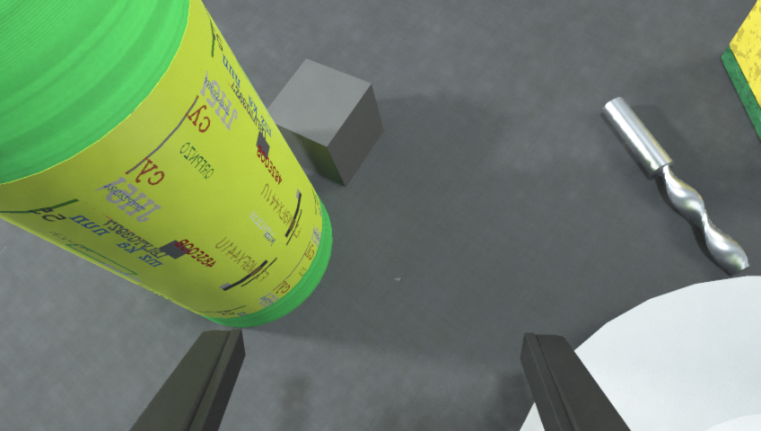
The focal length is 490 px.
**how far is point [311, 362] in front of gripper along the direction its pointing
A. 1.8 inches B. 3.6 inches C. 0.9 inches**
A.

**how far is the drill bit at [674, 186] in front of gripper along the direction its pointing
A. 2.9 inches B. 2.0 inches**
A.

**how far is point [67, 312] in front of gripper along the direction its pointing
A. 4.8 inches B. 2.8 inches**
B.

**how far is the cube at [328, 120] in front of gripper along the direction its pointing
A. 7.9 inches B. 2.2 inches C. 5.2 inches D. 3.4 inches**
D.

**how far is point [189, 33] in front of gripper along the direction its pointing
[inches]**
0.5 inches

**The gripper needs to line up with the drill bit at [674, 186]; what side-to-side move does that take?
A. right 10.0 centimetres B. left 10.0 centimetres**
A.

